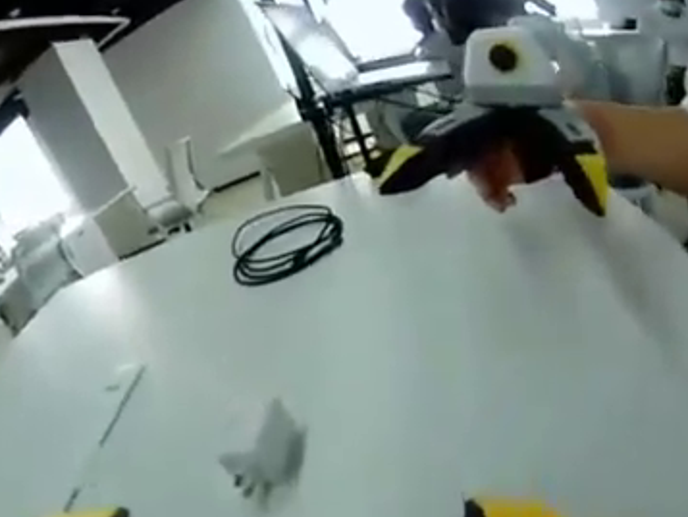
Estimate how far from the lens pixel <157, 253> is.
792 mm

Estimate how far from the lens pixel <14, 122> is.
3667 mm

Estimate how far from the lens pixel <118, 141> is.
3655 mm

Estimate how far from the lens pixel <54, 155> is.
3482 mm

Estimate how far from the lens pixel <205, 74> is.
4101 mm

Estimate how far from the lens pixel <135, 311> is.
560 mm

